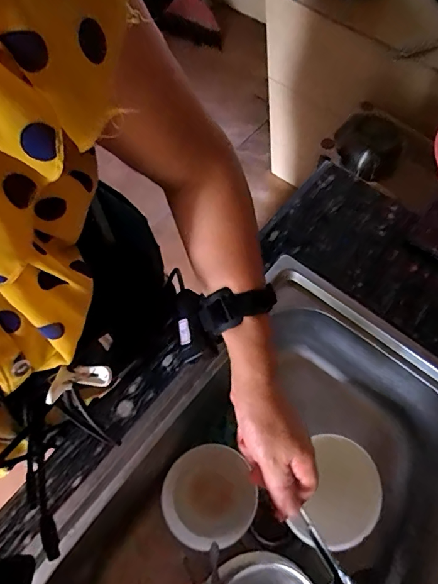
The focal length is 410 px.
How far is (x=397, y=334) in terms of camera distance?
0.515 meters

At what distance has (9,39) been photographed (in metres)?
0.173

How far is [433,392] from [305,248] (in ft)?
0.853

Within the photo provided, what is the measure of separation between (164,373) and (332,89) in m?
0.890

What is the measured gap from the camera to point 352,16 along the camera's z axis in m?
0.887

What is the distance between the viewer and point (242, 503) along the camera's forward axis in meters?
0.569

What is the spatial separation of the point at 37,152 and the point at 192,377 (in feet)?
1.188

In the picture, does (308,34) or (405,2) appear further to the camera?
(308,34)

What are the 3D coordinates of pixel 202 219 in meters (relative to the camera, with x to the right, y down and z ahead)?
(-0.011, -0.065, 0.366)

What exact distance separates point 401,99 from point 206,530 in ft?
3.147

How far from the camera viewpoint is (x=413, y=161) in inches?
34.19

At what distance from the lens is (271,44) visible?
1057 millimetres

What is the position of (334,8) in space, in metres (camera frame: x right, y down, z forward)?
(0.271, -0.654, 0.895)

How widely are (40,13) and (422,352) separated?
20.04 inches

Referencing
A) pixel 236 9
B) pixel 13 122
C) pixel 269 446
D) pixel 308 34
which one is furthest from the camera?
pixel 236 9

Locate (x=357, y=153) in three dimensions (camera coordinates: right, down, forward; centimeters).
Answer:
(31.7, -31.3, 87.5)

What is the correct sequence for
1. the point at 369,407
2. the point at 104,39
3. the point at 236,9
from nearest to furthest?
the point at 104,39 < the point at 369,407 < the point at 236,9

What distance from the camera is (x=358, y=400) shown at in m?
0.654

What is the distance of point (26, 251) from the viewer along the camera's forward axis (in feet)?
0.815

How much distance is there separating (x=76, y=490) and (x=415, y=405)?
0.442 meters

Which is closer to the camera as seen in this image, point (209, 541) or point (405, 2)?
point (209, 541)

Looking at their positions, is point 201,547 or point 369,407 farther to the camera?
point 369,407

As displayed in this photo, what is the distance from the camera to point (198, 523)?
1.880 ft
